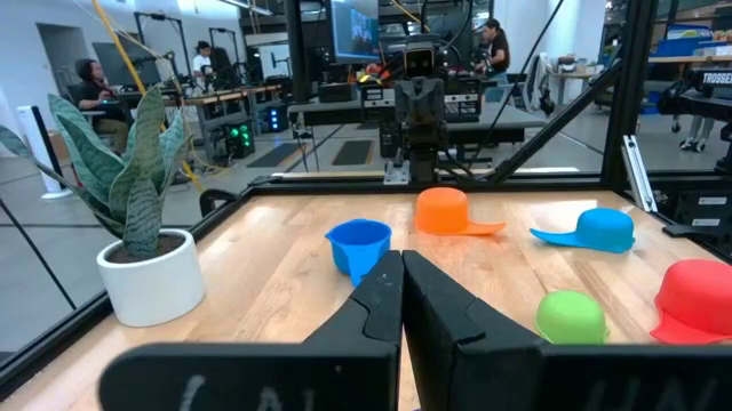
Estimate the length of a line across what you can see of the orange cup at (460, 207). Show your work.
Physical size ≈ 6.7 cm
Edges: (460, 191), (460, 233)
Size in pixels = 233 − 191 = 42 px
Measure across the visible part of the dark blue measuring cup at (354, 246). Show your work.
Physical size ≈ 8.4 cm
Edges: (336, 265), (379, 222)
Size in pixels = √((379 − 336)² + (265 − 222)²) = 61 px
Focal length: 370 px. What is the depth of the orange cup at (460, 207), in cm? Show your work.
Depth = focal length × physical size / size in pixels = 370 × 6.7 / 42 = 59.0 cm
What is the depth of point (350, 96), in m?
1.209
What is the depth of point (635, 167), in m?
0.647
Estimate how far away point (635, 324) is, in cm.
35.7
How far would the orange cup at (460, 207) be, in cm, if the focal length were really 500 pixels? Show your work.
Depth = focal length × physical size / size in pixels = 500 × 6.7 / 42 = 79.8 cm
